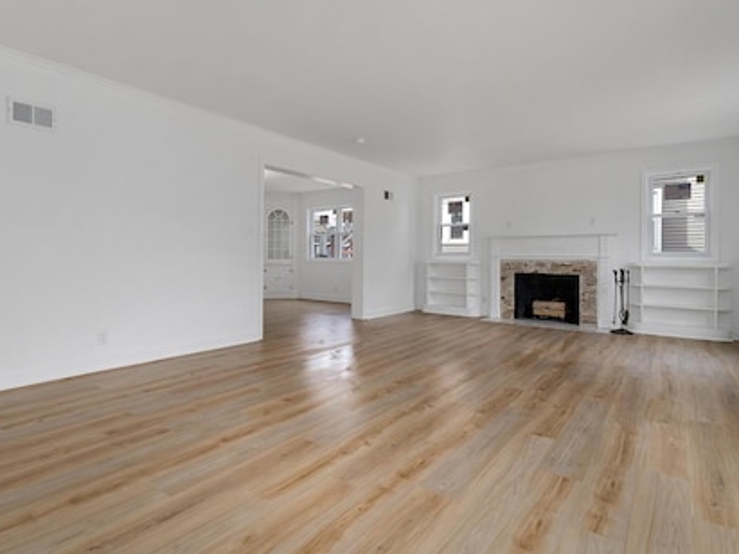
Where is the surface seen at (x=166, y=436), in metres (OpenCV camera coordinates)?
(-1.20, 0.93, 2.65)

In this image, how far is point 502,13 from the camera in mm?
2887

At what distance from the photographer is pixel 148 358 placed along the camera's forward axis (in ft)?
14.4

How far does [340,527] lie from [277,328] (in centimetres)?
504

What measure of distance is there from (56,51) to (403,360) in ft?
13.3

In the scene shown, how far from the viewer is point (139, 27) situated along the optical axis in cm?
300

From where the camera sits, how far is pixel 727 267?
6.05 metres

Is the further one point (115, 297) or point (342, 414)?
point (115, 297)

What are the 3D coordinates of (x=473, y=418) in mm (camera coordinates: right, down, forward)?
(671, 915, 3038)

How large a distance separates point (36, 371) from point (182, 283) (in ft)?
4.90

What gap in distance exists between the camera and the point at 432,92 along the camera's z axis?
14.1 feet

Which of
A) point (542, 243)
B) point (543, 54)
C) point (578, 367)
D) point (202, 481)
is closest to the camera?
point (202, 481)

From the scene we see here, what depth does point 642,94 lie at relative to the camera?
4468 millimetres

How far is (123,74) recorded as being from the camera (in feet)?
12.5

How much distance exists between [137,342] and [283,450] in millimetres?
2580

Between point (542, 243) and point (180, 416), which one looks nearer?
point (180, 416)

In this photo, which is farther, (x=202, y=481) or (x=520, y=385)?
(x=520, y=385)

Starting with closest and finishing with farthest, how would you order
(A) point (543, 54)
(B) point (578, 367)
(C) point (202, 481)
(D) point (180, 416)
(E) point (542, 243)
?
(C) point (202, 481) → (D) point (180, 416) → (A) point (543, 54) → (B) point (578, 367) → (E) point (542, 243)

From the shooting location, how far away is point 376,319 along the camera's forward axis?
774 cm

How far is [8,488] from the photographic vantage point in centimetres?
203

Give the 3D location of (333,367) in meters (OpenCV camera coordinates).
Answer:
(-0.36, 0.85, 4.33)

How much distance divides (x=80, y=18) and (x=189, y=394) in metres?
2.75

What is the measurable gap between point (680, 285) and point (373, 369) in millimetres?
4767
